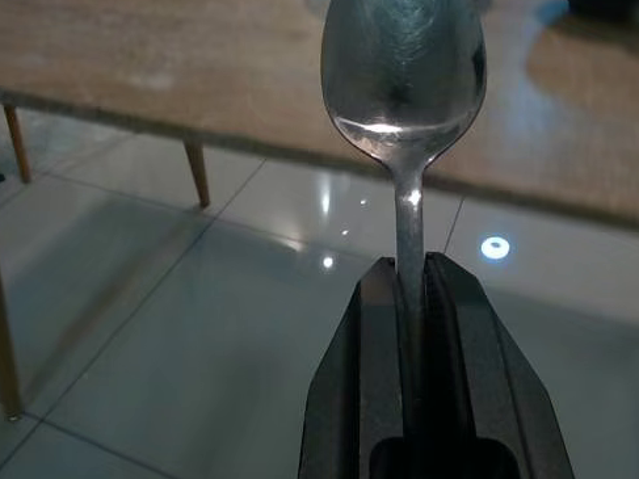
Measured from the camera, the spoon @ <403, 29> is 12 cm away.
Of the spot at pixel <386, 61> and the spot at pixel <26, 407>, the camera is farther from the spot at pixel <26, 407>.
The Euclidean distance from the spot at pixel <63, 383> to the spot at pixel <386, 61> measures 108 cm.
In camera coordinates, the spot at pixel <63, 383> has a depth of 103 cm.
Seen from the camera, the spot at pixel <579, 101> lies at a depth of 30 cm.
